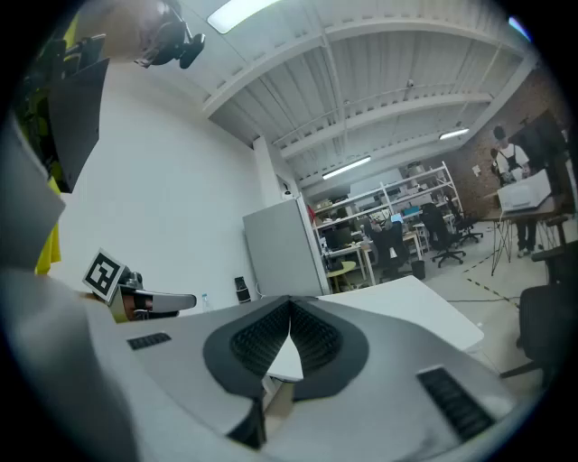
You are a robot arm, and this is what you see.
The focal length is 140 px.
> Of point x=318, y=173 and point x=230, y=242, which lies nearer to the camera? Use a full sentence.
In the comparison between point x=318, y=173 and point x=230, y=242, the closer to the camera is point x=230, y=242.
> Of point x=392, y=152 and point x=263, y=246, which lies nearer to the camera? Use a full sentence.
In the comparison between point x=392, y=152 and point x=263, y=246, the closer to the camera is point x=263, y=246.
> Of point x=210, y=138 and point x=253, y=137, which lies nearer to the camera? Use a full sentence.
In the comparison between point x=210, y=138 and point x=253, y=137, the closer to the camera is point x=210, y=138.
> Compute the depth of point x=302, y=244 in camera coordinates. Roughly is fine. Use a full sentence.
Point x=302, y=244 lies at roughly 0.99 metres from the camera.
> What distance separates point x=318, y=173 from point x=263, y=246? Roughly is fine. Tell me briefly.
Straight-line distance, point x=318, y=173 to point x=263, y=246: 3.21 metres.
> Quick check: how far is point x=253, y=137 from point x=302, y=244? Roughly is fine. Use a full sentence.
The distance from point x=253, y=137 to point x=302, y=244 is 1.94 metres.
